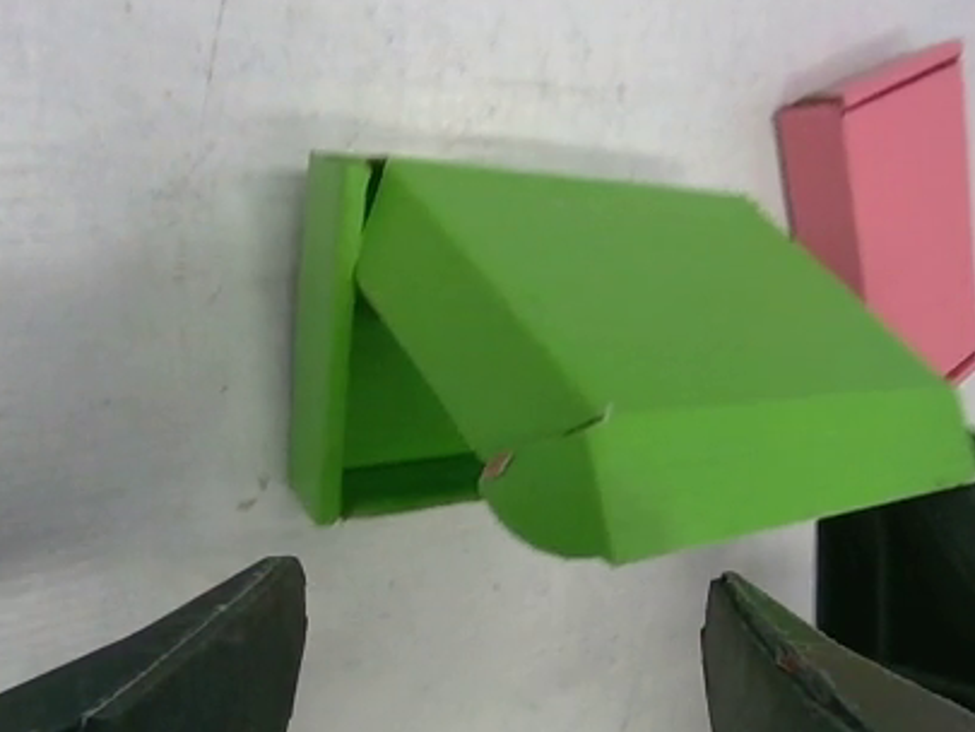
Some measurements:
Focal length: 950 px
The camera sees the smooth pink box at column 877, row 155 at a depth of 0.326m.
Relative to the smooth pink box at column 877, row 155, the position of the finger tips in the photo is lower.
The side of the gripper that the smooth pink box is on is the right.
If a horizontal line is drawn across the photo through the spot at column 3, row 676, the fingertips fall above it.
